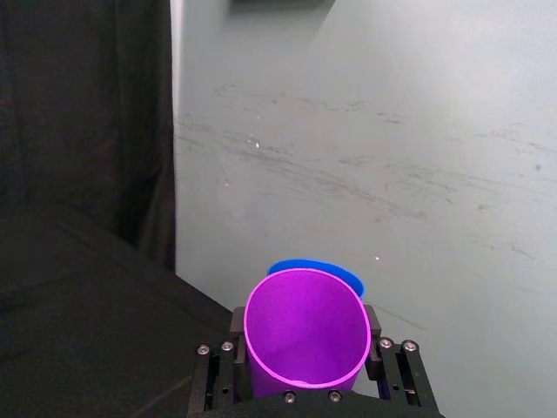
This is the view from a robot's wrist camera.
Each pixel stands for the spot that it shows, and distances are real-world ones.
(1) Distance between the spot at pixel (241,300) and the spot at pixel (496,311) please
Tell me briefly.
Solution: Around 574 millimeters.
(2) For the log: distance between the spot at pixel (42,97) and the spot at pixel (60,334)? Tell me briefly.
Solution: Around 531 millimeters.
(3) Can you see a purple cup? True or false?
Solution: True
